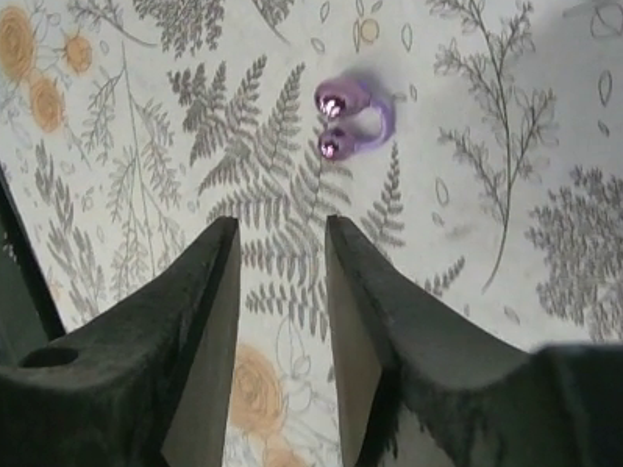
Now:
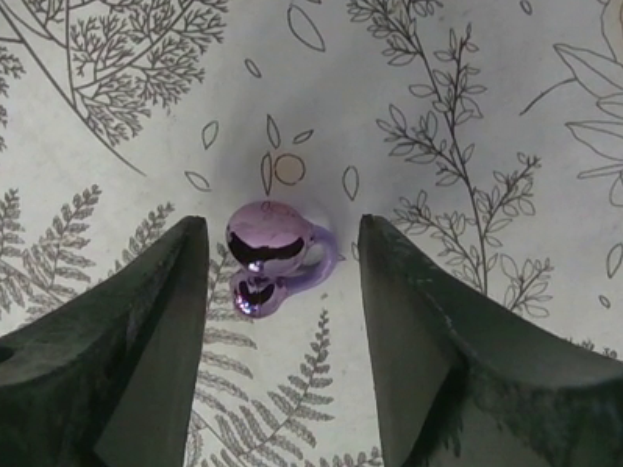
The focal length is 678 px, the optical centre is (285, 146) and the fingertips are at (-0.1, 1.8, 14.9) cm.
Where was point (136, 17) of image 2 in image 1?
out of view
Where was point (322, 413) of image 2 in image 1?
[397, 238]
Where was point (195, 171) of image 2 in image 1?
[317, 37]
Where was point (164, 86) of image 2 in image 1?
out of view
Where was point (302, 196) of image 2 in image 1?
[377, 50]
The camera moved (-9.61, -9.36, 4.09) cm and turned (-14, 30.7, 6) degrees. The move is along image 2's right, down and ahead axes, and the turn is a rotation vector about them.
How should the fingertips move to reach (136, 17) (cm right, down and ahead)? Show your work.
Same point in image 1: out of view, so can't triangulate
Depth ≈ 14.3 cm
Right of the camera = (x - centre x) × depth / focal length = (136 - 285) × 14.3 / 678 = -3.1 cm
Down from the camera = (y - centre y) × depth / focal length = (17 - 146) × 14.3 / 678 = -2.7 cm
From the fingertips = (right, down, depth) - fingertips = (-3.1, -2.7, 14.3) - (-0.1, 1.8, 14.9) = (-3.0, -4.5, -0.6) cm
Between the fingers? no
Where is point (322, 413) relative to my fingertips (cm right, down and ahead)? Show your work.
Same point in image 1: (397, 238)
Lens distortion: small
With the camera's turn undone = (397, 238) rotated by (14, -30.7, -6) degrees = (20, 76)
Disparity in y = 76 - 413 = -337 px
Pixels from centre = 76 - 146 = -70 px
Depth = (focal length × move down - pixels from centre × move ahead) / disparity = (678 × (-9.36) - (-70) × 4.09) / (-337) = (-6346.08 - (-286.3)) / (-337) = -6059.78 / (-337) = 18.0 cm
Right of the camera = (x - centre x) × depth / focal length = (322 - 285) × 18.0 / 678 = 1.0 cm
Down from the camera = (y - centre y) × depth / focal length = (413 - 146) × 18.0 / 678 = 7.1 cm
From the fingertips = (right, down, depth) - fingertips = (1.0, 7.1, 18.0) - (-0.1, 1.8, 14.9) = (1.1, 5.3, 3.1) cm
Between the fingers? no
